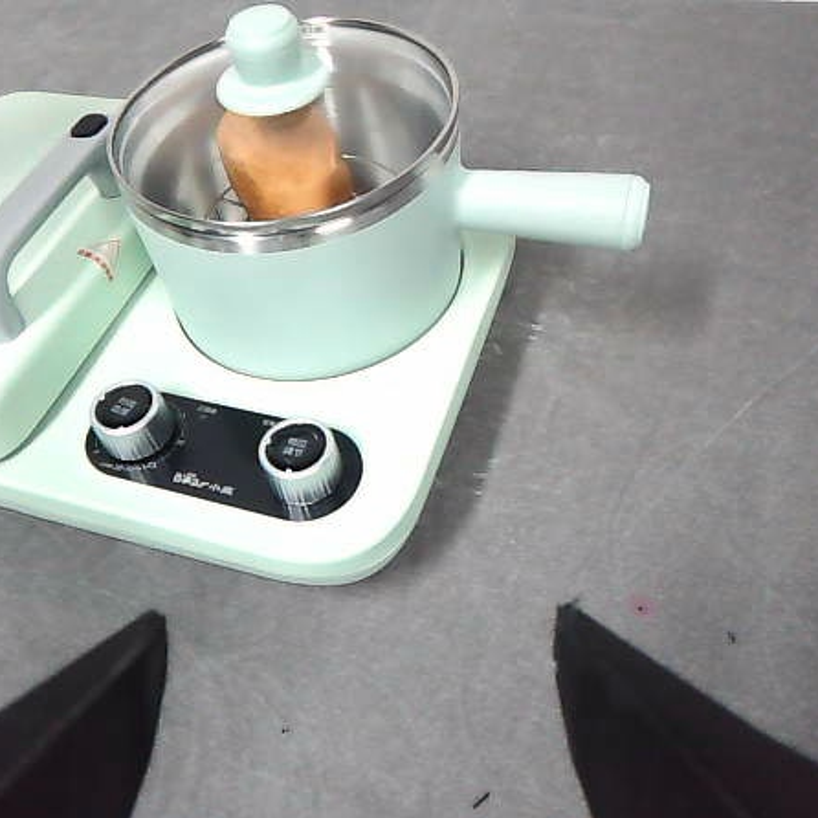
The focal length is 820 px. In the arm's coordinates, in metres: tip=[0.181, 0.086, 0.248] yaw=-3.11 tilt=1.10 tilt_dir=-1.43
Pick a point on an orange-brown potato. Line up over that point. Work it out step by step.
Orange-brown potato: pixel (281, 162)
Where the gripper would land: below the image
Error right in the image ≈ -0.050 m
Error up in the image ≈ 0.276 m
Image right, in the arm's axes = (cos(yaw), sin(yaw)) = (cos(-3.11), sin(-3.11)) = (-1.000, -0.032)
Image up, in the arm's axes = (-sin(yaw), cos(yaw)) = (0.032, -1.000)
Move = error right × image right + error up × image up = -0.050 × (-1.000, -0.032) + 0.276 × (0.032, -1.000) = (0.059, -0.274) m
Goal = tip + move = (0.181, 0.086) + (0.059, -0.274) = (0.240, -0.188) m
Length of the move = √(0.059² + (-0.274)²) = 0.280 m
Lined up before the move (within 0.02 m)? 0.280 ≥ 0.02, so no
